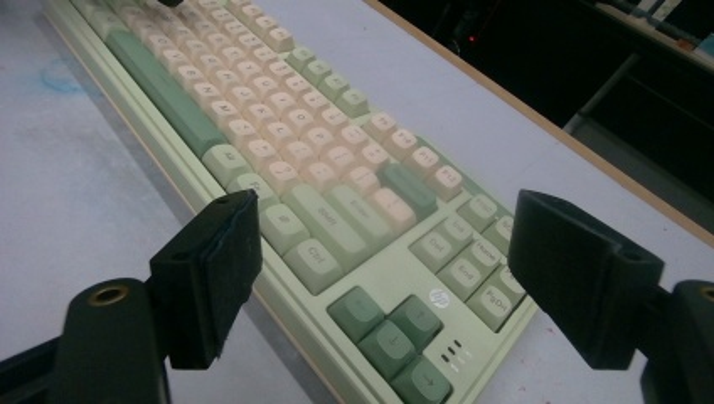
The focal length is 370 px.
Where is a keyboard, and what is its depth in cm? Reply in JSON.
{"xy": [394, 298], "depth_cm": 16.6}
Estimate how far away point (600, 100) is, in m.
1.427
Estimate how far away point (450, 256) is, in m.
0.188
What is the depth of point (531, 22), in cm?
163.7
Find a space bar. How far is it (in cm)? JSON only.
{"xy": [192, 123], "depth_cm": 19.5}
